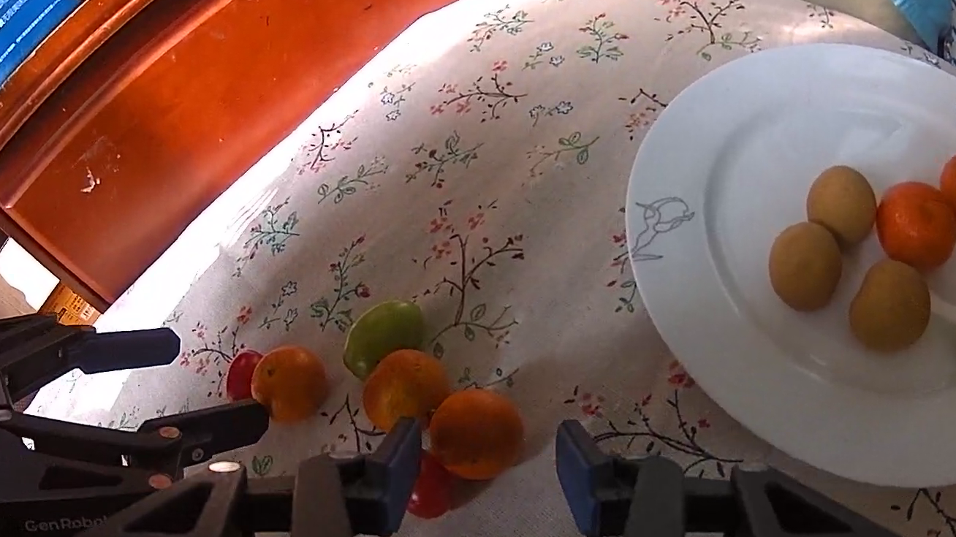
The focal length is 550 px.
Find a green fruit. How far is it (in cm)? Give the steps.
Location: (393, 324)
Endpoints: (343, 357), (422, 313)
Apparent size = √((422 - 343)² + (357 - 313)²) = 90 px
Actual size ≈ 3.5 cm
Distance = focal length × actual size / apparent size = 550 × 3.5 / 90 = 21.4 cm
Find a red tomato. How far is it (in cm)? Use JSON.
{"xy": [430, 500], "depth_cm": 16.8}
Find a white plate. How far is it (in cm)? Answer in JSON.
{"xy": [731, 160], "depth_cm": 20.3}
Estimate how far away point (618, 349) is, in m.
0.187
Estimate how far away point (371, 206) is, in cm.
27.8
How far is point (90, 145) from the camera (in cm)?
27.4
